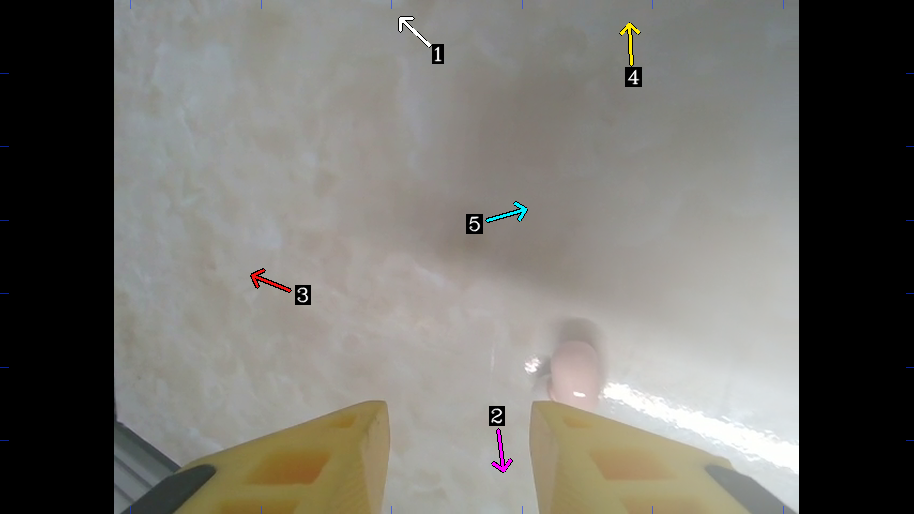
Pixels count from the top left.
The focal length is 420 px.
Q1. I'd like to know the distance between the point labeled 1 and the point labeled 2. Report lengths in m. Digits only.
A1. 0.168

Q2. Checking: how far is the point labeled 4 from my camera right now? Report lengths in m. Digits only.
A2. 0.113

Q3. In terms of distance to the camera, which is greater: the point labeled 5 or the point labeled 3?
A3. point labeled 3

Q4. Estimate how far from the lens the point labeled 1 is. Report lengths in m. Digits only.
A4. 0.147

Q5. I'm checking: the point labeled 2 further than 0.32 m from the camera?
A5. No.

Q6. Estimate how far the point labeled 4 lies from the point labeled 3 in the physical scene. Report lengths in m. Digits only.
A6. 0.191

